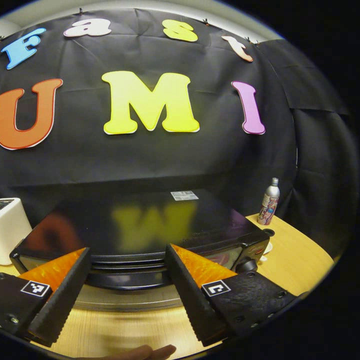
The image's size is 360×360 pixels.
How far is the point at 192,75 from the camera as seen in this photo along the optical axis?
1.679 ft

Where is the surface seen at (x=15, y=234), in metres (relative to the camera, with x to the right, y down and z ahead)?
(-0.383, 0.160, 0.207)

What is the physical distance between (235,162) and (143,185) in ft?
1.27

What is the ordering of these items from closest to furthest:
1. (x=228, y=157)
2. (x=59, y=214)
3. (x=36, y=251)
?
(x=36, y=251), (x=59, y=214), (x=228, y=157)

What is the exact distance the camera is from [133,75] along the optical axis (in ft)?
1.41

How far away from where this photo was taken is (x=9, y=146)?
297 millimetres

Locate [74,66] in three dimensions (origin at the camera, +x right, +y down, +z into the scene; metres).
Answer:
(-0.322, -0.480, 0.339)

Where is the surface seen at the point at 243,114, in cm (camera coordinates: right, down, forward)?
(30.0, -31.1, 61.1)

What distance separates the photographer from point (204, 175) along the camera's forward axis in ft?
1.93

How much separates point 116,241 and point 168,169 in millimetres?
403

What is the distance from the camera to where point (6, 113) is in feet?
0.85

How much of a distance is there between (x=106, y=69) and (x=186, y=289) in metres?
0.65

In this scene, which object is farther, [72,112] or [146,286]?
[72,112]

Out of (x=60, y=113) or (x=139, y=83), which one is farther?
(x=139, y=83)

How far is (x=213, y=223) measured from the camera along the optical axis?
20.7 cm

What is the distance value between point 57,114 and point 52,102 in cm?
6.3

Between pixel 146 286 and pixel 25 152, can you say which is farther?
pixel 25 152

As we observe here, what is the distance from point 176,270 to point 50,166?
1.684ft

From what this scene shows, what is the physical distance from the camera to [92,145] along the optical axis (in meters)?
0.43

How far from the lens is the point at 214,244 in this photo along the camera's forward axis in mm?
160

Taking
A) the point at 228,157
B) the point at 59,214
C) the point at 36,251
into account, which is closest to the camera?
the point at 36,251

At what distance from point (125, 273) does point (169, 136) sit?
47.4cm

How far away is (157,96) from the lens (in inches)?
18.73
